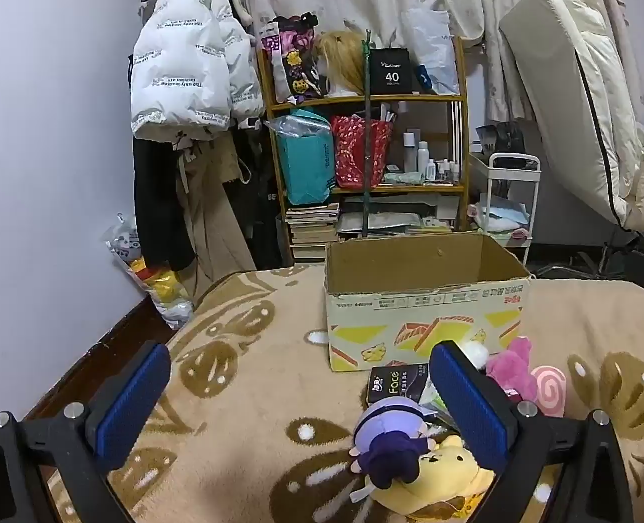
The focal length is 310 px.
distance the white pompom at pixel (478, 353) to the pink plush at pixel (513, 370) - 5 centimetres
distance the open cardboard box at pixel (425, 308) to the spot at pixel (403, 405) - 11 centimetres
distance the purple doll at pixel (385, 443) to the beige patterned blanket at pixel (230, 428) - 17 centimetres
